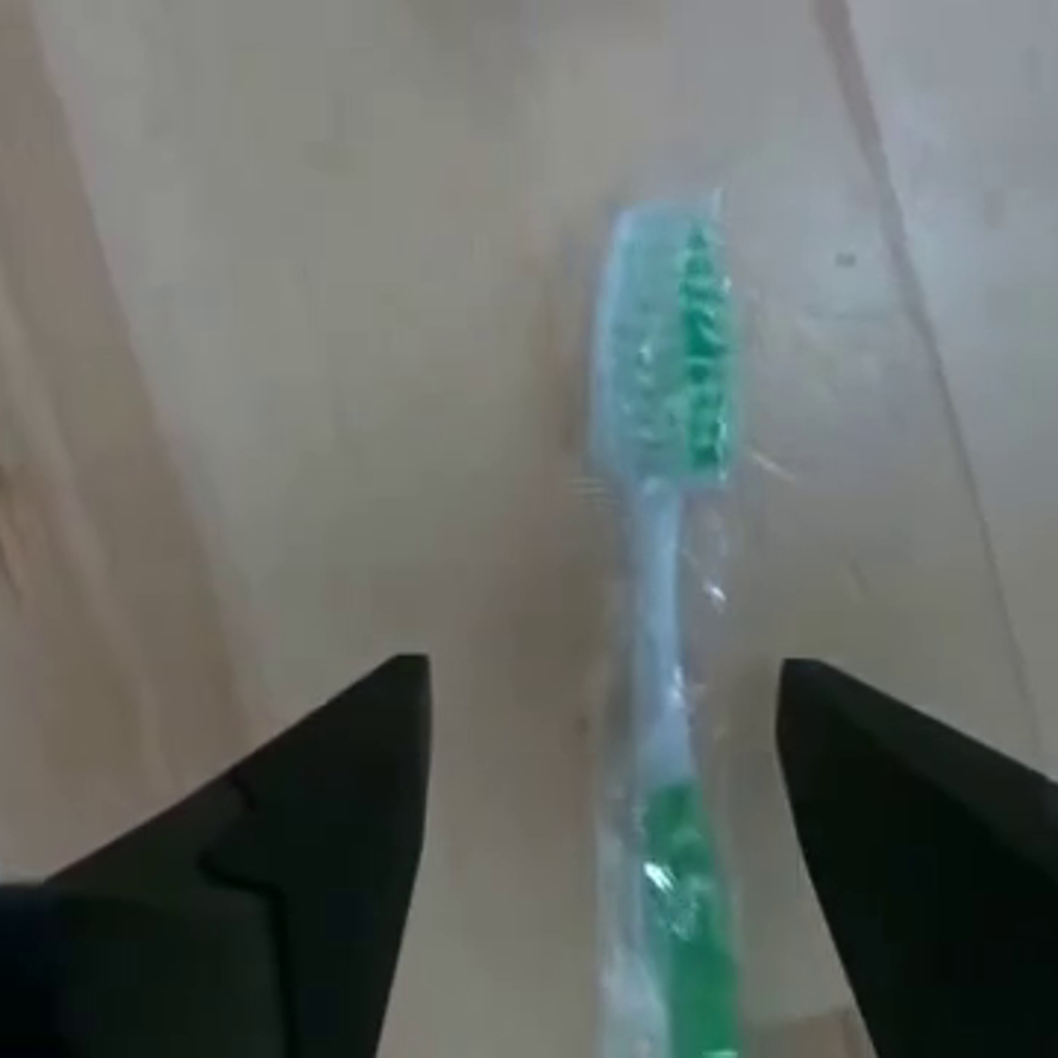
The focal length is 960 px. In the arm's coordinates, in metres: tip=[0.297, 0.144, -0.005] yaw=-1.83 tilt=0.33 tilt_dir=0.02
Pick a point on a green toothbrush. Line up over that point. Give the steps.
Green toothbrush: pixel (668, 589)
Spot straight below the gripper: (607, 680)
Offset right in the picture ≈ 0.007 m
Offset up in the picture ≈ 0.011 m
Picture right, in the arm's axes = (cos(yaw), sin(yaw)) = (cos(-1.83), sin(-1.83)) = (-0.256, -0.967)
Picture up, in the arm's axes = (-sin(yaw), cos(yaw)) = (0.967, -0.256)
Move = offset right × picture right + offset up × picture up = 0.007 × (-0.256, -0.967) + 0.011 × (0.967, -0.256) = (0.009, -0.010) m
New position = tip + move = (0.297, 0.144) + (0.009, -0.010) = (0.306, 0.134) m
Length of the move = √(0.009² + (-0.010)²) = 0.013 m
Lined up before the move (within 0.02 m)? 0.013 < 0.02, so yes
